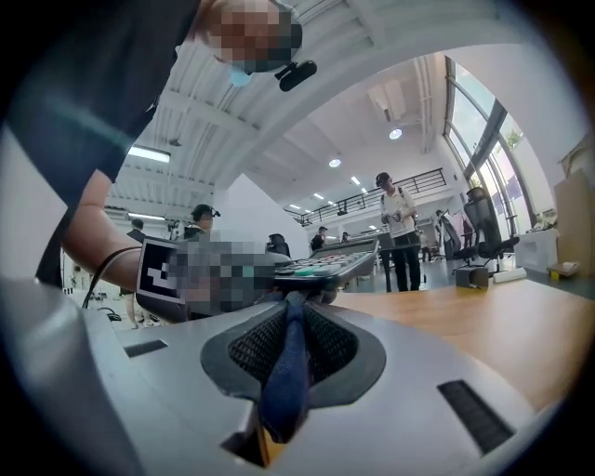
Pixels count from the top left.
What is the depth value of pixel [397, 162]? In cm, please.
509.1 centimetres
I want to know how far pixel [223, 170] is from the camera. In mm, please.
2549 millimetres
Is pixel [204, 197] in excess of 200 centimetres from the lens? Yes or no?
Yes
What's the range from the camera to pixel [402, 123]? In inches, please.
149.2 inches
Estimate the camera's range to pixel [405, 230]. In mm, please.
1477 millimetres
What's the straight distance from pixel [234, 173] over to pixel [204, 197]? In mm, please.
1857 millimetres
